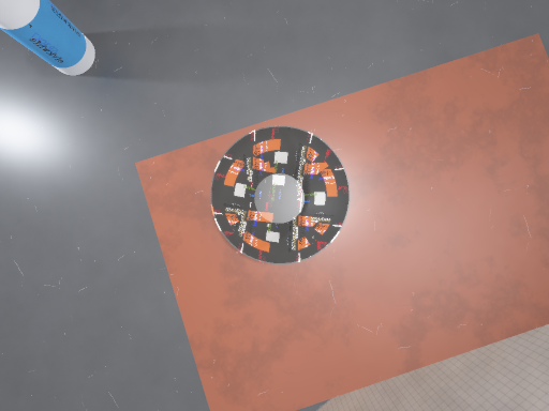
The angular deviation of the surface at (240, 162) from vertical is 38 deg.
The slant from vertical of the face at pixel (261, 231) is 42 deg.
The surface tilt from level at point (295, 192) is 0 deg.
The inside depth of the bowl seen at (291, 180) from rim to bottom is 44 millimetres.
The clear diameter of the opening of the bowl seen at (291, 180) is 121 millimetres.
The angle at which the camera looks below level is 86 deg.
